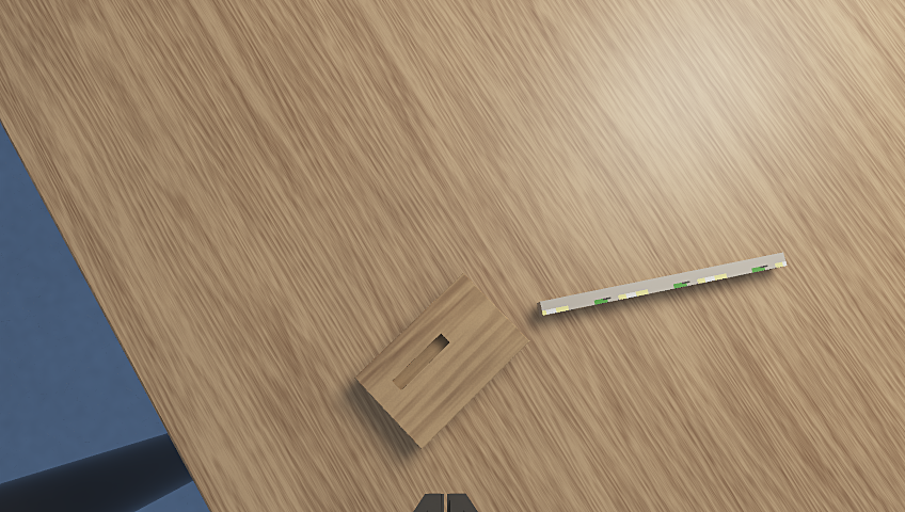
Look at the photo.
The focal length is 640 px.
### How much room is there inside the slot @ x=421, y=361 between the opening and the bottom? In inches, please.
Approximately 0.3 inches

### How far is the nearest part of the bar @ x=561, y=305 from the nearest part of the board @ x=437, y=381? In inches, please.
Approximately 0.7 inches

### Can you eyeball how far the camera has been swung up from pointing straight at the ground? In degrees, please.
Approximately 9 deg

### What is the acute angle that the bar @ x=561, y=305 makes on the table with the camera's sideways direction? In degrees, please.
Approximately 11 deg

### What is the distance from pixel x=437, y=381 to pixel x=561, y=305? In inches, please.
Approximately 3.5 inches

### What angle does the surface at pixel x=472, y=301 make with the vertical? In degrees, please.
Approximately 90 deg

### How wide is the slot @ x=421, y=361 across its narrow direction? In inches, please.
Approximately 0.3 inches

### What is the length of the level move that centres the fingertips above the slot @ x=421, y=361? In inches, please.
Approximately 1.5 inches

